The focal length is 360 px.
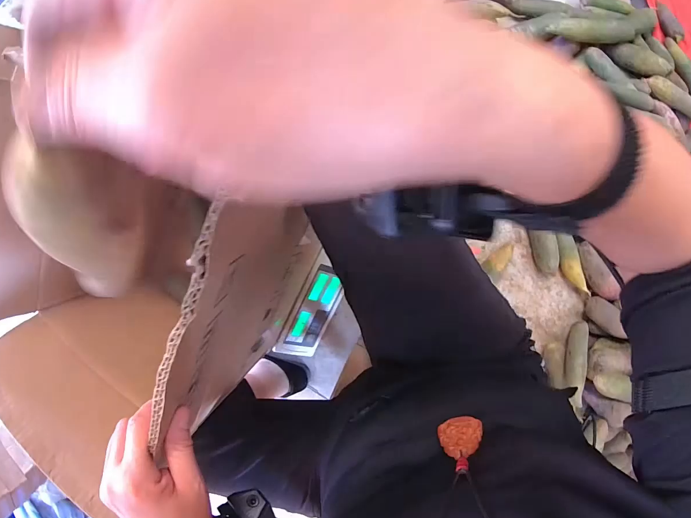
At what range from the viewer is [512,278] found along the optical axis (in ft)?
2.257

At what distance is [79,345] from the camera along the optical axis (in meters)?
0.354

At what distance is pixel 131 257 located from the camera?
0.218 metres

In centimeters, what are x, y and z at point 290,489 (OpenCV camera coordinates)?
(-8.0, 29.7, 39.0)

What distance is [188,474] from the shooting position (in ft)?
0.602

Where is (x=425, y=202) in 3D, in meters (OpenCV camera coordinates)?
(0.031, -0.022, 0.136)

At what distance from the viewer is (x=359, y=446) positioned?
0.310 meters

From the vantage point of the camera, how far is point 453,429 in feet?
0.794

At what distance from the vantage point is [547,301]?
0.688 metres

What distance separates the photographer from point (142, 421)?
0.179 m

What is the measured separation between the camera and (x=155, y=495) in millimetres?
157
